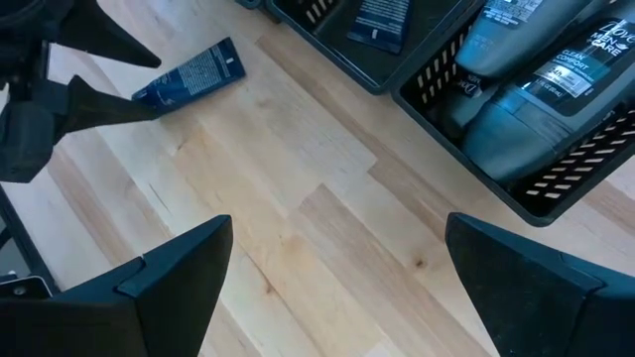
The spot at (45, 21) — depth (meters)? Approximately 0.211 meters.
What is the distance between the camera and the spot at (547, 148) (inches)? Approximately 6.2 inches.
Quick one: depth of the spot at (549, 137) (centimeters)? Approximately 15.5 centimeters.
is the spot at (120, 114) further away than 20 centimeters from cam Yes.
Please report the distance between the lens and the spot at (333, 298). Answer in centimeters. Approximately 24.7 centimeters.
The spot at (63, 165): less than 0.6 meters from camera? Yes.
